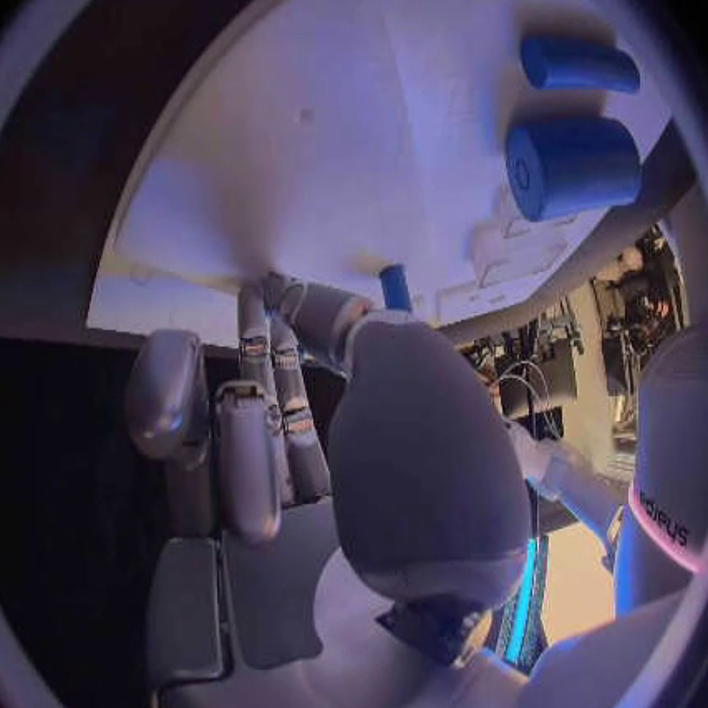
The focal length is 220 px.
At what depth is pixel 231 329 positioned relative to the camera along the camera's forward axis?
0.175m

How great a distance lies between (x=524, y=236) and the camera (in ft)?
0.363

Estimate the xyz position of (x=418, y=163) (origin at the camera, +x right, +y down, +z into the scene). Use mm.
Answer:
(26, -61, 75)

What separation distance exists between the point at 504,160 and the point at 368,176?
2.53 inches

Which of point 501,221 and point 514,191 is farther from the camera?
point 501,221

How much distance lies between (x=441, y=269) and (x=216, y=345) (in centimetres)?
22.3

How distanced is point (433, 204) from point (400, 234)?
23 mm

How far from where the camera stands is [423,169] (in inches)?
3.11

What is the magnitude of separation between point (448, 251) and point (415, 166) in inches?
3.09

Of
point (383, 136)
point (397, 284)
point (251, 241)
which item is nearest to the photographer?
point (383, 136)

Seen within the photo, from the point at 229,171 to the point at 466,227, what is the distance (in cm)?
12.8

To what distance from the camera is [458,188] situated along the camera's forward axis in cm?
9.1

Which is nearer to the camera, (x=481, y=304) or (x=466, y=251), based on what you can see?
(x=466, y=251)

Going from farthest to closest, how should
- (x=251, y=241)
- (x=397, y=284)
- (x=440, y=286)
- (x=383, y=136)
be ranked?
(x=440, y=286) → (x=397, y=284) → (x=251, y=241) → (x=383, y=136)

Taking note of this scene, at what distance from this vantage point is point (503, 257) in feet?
0.422

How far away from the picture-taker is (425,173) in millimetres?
81

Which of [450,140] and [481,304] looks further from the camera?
[481,304]

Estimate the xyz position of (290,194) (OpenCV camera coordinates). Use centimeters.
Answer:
(-2.3, -4.8, 7.4)

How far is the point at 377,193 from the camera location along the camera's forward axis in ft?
0.283

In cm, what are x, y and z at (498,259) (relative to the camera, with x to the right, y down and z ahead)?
(9.8, -5.2, 13.0)

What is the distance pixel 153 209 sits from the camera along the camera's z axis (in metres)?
0.051

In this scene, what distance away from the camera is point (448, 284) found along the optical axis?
0.200m

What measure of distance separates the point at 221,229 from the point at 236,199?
0.047 ft
